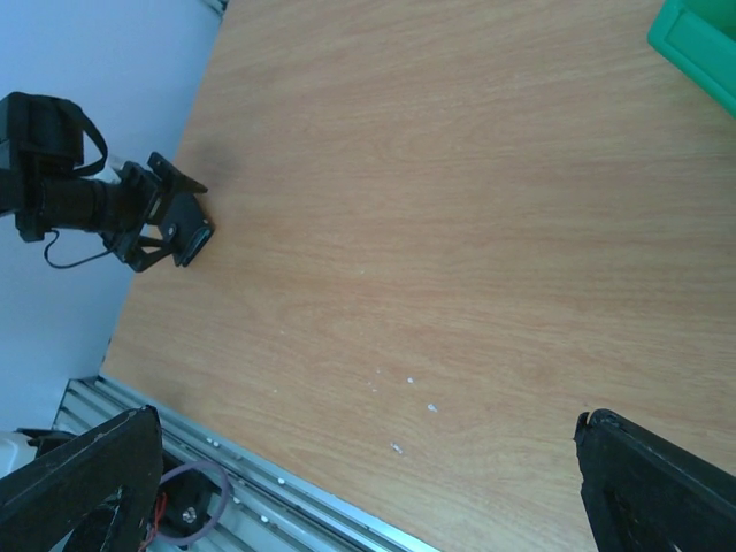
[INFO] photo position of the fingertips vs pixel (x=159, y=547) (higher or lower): higher
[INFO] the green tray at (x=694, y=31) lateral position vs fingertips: 20.6 centimetres to the right
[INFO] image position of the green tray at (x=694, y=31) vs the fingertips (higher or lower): higher
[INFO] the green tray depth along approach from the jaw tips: 25.3 centimetres
